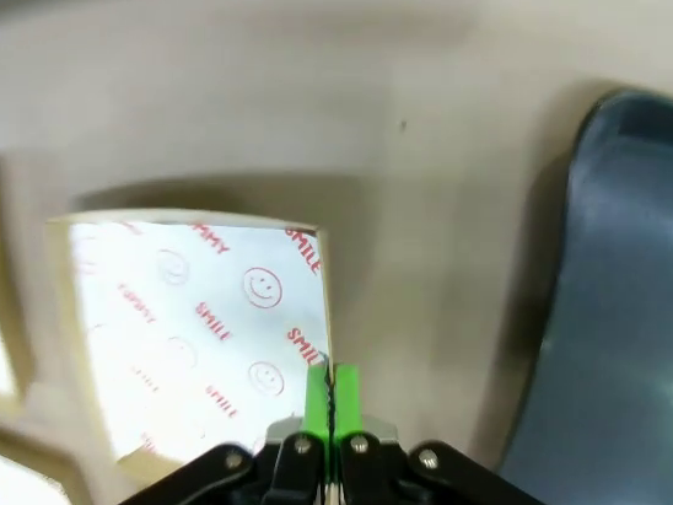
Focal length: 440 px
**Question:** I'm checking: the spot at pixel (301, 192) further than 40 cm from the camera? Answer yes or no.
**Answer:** no

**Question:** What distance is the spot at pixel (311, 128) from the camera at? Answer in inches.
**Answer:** about 6.8 in

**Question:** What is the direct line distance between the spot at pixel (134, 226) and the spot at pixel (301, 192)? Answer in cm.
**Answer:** about 7.0 cm

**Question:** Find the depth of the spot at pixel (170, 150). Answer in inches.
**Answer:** about 7.0 in

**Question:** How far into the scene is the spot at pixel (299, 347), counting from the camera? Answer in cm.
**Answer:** about 16.9 cm

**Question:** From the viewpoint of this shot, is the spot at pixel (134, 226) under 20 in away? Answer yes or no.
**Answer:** yes

